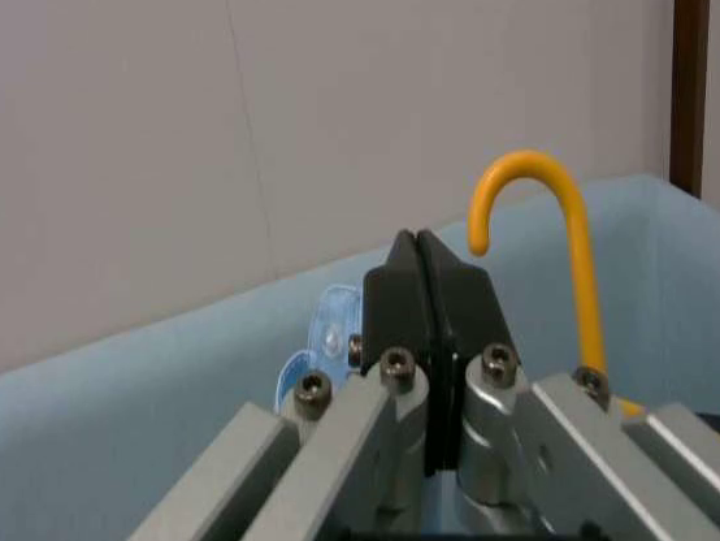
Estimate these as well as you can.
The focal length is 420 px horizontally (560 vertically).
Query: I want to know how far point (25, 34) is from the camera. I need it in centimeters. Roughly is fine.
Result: 49 cm
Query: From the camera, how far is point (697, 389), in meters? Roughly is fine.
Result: 0.61 m
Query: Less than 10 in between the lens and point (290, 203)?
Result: no
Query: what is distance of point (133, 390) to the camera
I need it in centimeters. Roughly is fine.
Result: 51 cm
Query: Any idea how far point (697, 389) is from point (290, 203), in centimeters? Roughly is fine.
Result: 63 cm
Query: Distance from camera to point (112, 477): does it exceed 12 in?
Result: yes
